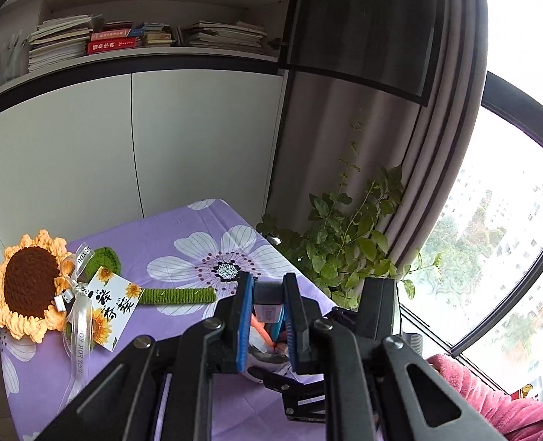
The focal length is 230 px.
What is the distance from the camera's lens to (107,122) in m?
0.431

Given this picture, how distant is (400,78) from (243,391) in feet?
2.411

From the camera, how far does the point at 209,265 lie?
0.379 meters

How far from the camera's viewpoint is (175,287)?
1.083 feet

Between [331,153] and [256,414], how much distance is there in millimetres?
763

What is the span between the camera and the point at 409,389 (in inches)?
1.64

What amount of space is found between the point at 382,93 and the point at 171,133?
2.051 feet

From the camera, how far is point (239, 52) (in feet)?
1.877

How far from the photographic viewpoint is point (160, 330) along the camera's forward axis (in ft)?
0.875

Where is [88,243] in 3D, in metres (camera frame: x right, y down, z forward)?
(-0.368, 0.045, 0.353)

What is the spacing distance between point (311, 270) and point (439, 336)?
1.065 meters

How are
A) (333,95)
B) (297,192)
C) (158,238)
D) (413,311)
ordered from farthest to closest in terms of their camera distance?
(413,311)
(297,192)
(333,95)
(158,238)

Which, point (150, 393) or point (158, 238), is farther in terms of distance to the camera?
point (158, 238)

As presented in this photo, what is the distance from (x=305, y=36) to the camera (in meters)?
0.591

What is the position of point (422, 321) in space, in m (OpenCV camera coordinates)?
(0.816, 0.541, 0.960)

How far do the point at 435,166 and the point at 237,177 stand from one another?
674mm

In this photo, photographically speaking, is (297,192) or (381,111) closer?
(381,111)

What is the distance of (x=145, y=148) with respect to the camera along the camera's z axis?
1.803ft

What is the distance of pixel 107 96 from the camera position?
39.2cm

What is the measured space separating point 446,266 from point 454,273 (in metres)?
0.078

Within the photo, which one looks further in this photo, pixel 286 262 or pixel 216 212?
pixel 216 212

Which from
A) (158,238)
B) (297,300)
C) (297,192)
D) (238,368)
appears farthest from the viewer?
(297,192)

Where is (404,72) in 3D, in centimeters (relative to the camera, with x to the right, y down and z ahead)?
(35.3, -39.2, 44.1)
